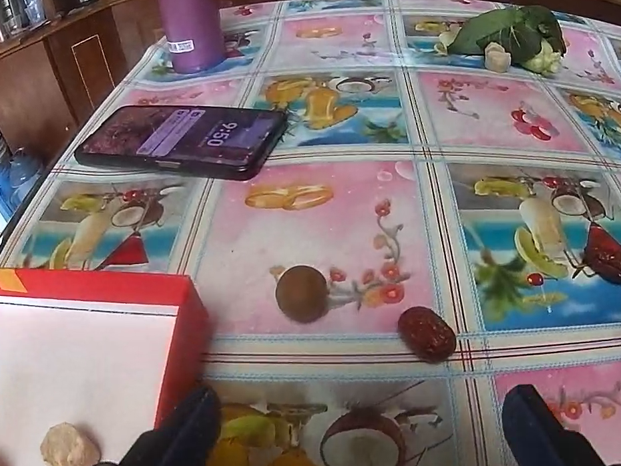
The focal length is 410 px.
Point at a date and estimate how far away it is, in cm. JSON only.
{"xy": [427, 336], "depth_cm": 17.0}
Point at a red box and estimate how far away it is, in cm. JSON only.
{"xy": [180, 346], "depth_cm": 14.3}
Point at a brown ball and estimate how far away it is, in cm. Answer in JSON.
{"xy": [302, 294], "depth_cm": 18.0}
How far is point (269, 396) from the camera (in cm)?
16.8
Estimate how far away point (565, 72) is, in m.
0.384
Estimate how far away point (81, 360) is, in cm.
15.8
